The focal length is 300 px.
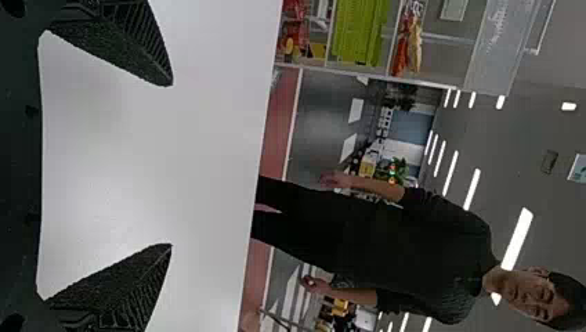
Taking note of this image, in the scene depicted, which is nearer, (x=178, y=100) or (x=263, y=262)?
(x=178, y=100)

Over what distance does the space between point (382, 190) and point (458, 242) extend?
0.337 m

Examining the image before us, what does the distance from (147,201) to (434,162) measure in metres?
7.878

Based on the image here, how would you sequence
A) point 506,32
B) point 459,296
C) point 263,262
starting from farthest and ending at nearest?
point 263,262, point 506,32, point 459,296

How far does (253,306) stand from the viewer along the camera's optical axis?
3.267m

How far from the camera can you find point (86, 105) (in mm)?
208

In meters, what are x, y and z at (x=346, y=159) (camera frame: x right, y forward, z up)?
(1.167, 6.611, 0.110)

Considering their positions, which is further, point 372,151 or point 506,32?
point 372,151

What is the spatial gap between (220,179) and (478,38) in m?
1.437

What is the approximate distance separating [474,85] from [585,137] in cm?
244.1

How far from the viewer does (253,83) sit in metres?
0.428

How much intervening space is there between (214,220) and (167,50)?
0.764 ft

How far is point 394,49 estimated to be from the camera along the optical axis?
1.269 metres

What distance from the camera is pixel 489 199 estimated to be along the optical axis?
15.230ft

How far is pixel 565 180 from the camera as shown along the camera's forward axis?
9.786 ft

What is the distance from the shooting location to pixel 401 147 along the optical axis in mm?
7496

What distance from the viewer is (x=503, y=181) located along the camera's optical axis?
4.327 m

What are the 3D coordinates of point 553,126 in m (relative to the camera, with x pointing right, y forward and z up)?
(2.990, 3.403, 0.439)

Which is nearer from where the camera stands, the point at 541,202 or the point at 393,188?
the point at 393,188

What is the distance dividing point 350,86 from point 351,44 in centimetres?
407.3

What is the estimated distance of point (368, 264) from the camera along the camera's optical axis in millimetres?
1177

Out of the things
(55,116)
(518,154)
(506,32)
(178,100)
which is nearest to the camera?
(55,116)

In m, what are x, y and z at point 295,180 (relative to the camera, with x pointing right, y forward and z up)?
(0.021, 3.504, -0.184)
